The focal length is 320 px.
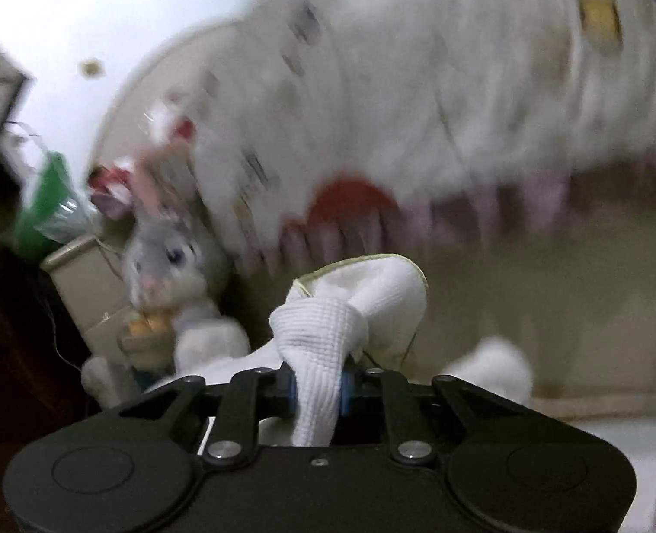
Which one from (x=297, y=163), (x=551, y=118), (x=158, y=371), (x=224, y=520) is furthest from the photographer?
(x=158, y=371)

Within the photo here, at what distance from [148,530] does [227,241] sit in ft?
1.746

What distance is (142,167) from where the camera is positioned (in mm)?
524

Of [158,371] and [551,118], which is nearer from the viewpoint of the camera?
[551,118]

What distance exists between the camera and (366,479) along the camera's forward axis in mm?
47

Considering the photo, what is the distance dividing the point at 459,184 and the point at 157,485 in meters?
0.252

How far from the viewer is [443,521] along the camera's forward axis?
35mm

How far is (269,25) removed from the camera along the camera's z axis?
30.9 centimetres

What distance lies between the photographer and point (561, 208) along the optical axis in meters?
0.178

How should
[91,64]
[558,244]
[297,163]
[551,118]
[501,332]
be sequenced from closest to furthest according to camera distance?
[551,118], [558,244], [501,332], [297,163], [91,64]

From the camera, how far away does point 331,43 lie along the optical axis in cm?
25.3

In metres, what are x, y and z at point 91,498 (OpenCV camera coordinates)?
(-0.039, 0.038, 0.031)

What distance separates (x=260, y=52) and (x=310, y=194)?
202 millimetres

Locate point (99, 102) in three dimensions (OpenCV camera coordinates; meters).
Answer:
(-0.726, -0.540, 0.728)

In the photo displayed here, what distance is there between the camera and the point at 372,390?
0.091 m

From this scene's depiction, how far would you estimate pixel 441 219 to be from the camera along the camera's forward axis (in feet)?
0.837

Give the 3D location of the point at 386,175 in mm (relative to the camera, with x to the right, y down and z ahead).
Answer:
(52, -81, 274)

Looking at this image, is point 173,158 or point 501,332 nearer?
point 501,332

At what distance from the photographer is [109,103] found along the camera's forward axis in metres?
0.744

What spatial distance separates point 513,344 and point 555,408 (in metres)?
0.080

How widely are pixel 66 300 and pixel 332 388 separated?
673 mm

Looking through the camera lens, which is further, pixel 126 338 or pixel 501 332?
pixel 126 338

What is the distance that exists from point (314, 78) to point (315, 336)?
0.274 m
